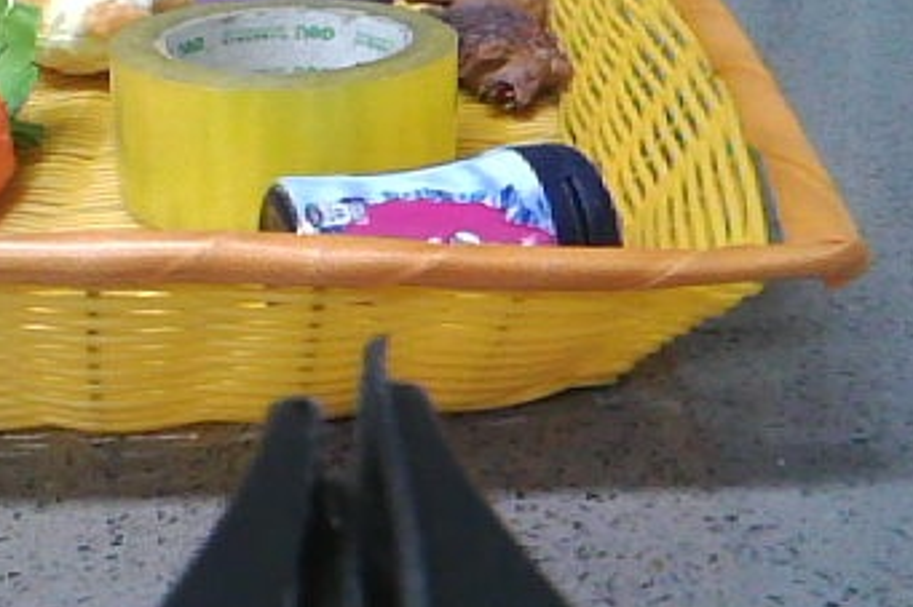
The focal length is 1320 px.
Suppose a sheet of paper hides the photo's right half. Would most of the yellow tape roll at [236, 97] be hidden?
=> No
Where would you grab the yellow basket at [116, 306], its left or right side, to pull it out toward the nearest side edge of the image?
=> Left
